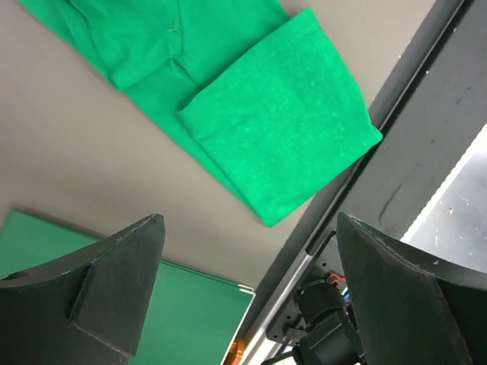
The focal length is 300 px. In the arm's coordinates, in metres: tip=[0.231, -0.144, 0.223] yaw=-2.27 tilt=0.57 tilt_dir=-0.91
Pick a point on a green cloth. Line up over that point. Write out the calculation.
Green cloth: at (256, 94)
Where the gripper would land: (228, 147)
Offset right in the picture ≈ 0.030 m
Offset up in the picture ≈ 0.057 m
Picture right, in the arm's axes = (cos(yaw), sin(yaw)) = (cos(-2.27), sin(-2.27)) = (-0.644, -0.765)
Picture up, in the arm's axes = (-sin(yaw), cos(yaw)) = (0.765, -0.644)
Move = offset right × picture right + offset up × picture up = 0.030 × (-0.644, -0.765) + 0.057 × (0.765, -0.644) = (0.024, -0.060) m
Target = tip + move = (0.231, -0.144) + (0.024, -0.060) = (0.255, -0.204) m
Distance to move = √(0.024² + (-0.060)²) = 0.065 m
Lined up already (within 0.02 m)? 0.065 ≥ 0.02, so no
